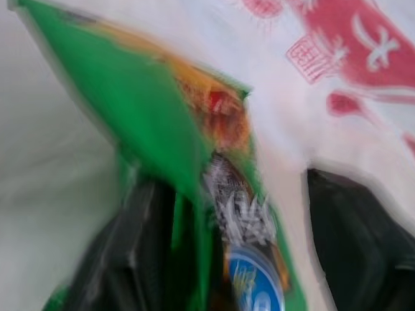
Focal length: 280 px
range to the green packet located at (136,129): 0.079 m
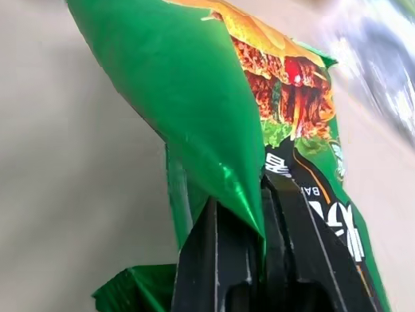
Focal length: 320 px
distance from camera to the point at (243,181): 0.065 m
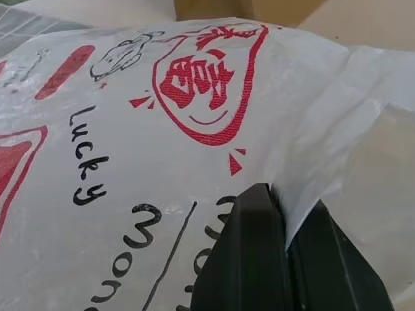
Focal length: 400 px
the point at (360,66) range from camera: 0.129 m
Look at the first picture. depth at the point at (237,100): 0.118 m
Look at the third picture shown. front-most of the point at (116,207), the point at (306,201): the point at (306,201)
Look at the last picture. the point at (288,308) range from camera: 0.058 m
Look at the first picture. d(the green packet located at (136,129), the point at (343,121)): 0.190 m
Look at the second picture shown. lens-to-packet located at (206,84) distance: 0.077 m
